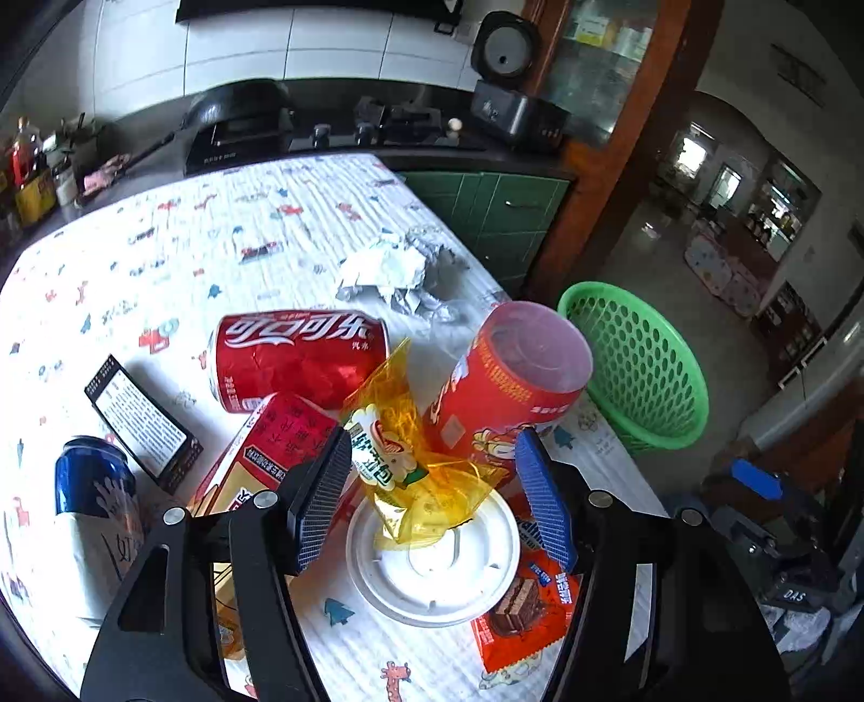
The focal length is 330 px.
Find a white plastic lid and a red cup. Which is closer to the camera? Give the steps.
White plastic lid: at (445, 584), depth ≈ 15.8 cm
Red cup: at (526, 366), depth ≈ 13.6 cm
Depths: 13.6 < 15.8
Answer: red cup
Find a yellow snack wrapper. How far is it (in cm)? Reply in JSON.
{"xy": [424, 493], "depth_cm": 14.4}
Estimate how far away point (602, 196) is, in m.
0.922
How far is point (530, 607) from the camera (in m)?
0.149
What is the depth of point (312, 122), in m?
0.709
